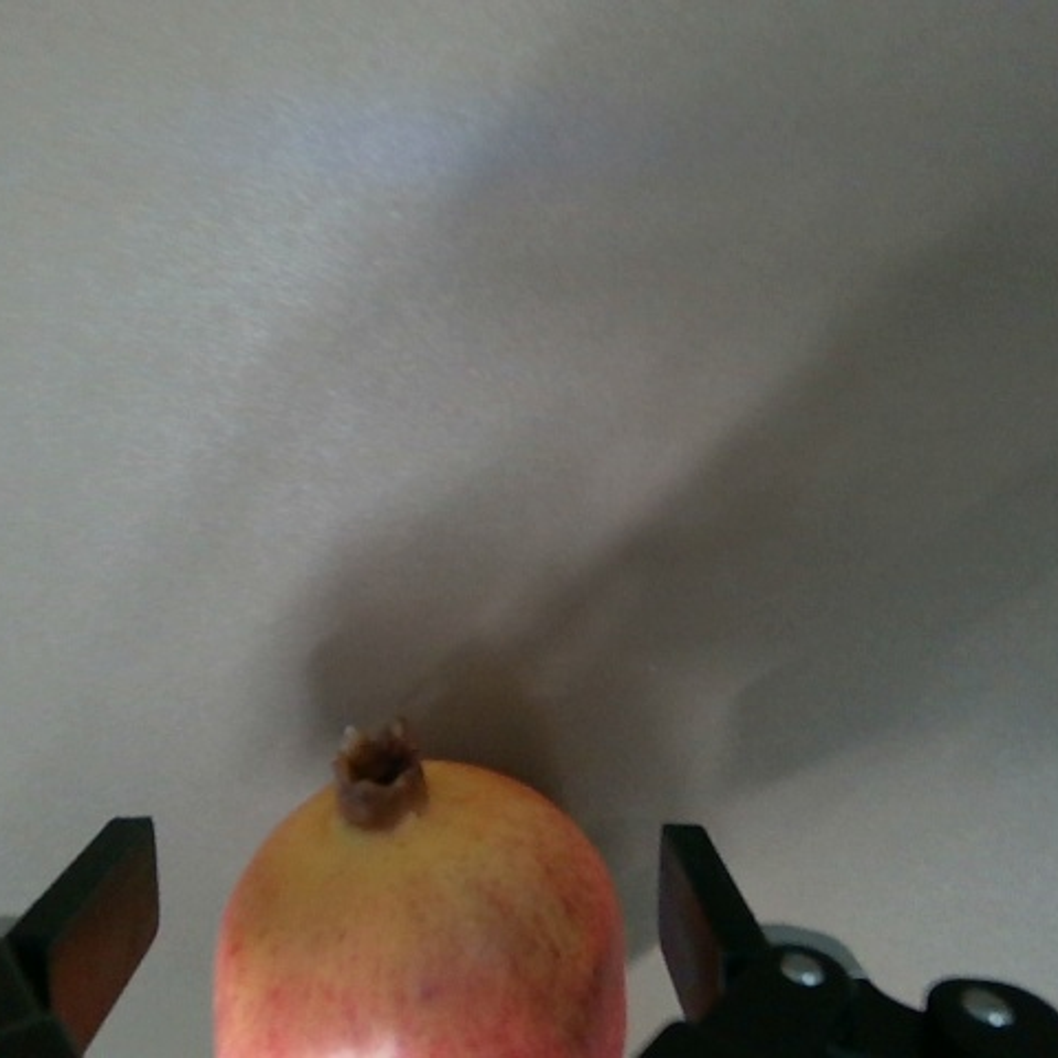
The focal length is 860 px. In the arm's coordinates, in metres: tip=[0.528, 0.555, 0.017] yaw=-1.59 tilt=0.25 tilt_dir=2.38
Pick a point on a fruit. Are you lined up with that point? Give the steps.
Fruit: at (428, 913)
Going straight down, the gripper lands at: (414, 842)
Offset right in the picture ≈ 0.010 m
Offset up in the picture ≈ 0.011 m, after correcting for the viewing angle (in raw pixels, the point is below the landing spot)
Picture right, in the arm's axes = (cos(yaw), sin(yaw)) = (cos(-1.59), sin(-1.59)) = (-0.019, -1.000)
Picture up, in the arm's axes = (-sin(yaw), cos(yaw)) = (1.000, -0.019)
Move = offset right × picture right + offset up × picture up = 0.010 × (-0.019, -1.000) + 0.011 × (1.000, -0.019) = (0.011, -0.010) m
Target = tip + move = (0.528, 0.555) + (0.011, -0.010) = (0.539, 0.545) m
Length of the move = √(0.011² + (-0.010)²) = 0.015 m
Lined up (within 0.02 m)? 0.015 < 0.02, so yes
